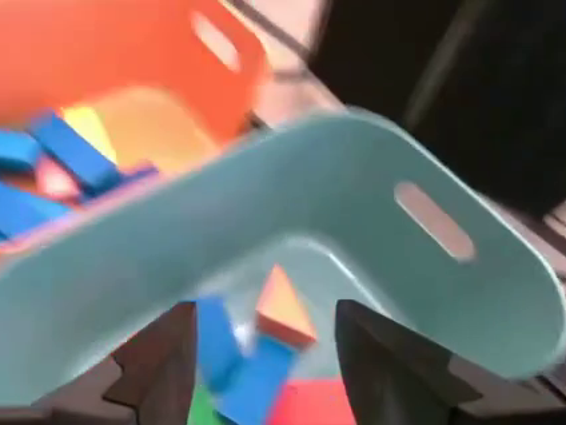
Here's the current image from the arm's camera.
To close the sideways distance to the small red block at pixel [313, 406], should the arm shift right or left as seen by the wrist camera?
right
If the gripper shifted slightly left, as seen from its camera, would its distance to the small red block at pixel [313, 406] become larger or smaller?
larger
